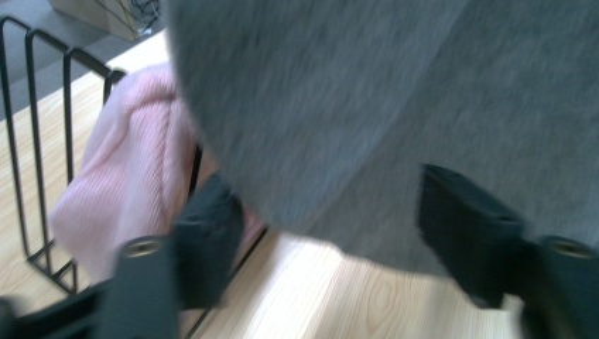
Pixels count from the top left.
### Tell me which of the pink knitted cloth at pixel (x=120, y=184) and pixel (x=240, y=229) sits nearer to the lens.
pixel (x=240, y=229)

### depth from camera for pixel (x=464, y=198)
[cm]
8.1 cm

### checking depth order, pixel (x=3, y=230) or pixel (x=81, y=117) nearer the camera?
pixel (x=3, y=230)

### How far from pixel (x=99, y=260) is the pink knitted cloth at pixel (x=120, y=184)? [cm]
4.5 cm

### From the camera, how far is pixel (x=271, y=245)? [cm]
29.2 cm

